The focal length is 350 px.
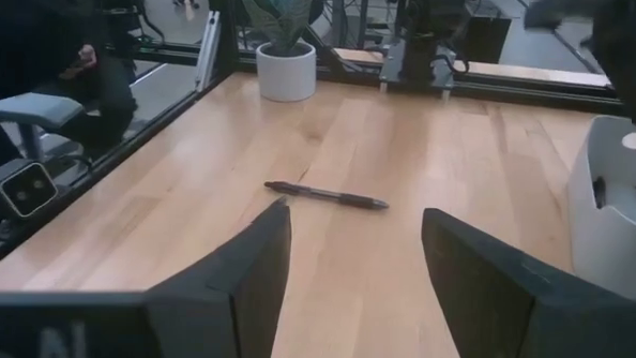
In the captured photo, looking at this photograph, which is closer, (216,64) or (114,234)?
(114,234)

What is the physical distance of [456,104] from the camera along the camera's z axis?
0.578m

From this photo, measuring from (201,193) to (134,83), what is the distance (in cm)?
126.8

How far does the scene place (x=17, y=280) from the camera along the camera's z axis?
0.987 ft

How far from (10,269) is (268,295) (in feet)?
1.158

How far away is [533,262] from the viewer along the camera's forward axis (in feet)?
0.230

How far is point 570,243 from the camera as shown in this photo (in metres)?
0.337

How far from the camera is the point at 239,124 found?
1.703ft

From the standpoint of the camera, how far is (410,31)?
22.12 inches

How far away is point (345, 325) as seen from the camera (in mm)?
270

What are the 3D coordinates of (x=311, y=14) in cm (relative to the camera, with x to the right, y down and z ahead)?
(-1.0, -25.4, 53.2)

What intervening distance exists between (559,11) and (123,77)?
1.494 metres

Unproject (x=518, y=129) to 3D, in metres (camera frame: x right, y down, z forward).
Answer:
(0.302, -0.075, 0.513)

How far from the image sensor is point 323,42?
608 mm

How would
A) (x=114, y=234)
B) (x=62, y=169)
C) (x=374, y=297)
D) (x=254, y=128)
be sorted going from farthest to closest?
1. (x=254, y=128)
2. (x=62, y=169)
3. (x=114, y=234)
4. (x=374, y=297)

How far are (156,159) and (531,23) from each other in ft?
1.410

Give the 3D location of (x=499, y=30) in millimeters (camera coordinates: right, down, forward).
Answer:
(1109, -906, 2078)

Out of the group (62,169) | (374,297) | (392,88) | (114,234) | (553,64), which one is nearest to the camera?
(374,297)

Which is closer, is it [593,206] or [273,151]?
[593,206]

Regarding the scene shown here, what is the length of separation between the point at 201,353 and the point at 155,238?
12.87 inches

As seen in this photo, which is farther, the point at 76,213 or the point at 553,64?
the point at 553,64

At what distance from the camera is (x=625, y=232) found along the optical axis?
0.838 ft

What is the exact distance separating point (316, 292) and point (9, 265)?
0.908ft
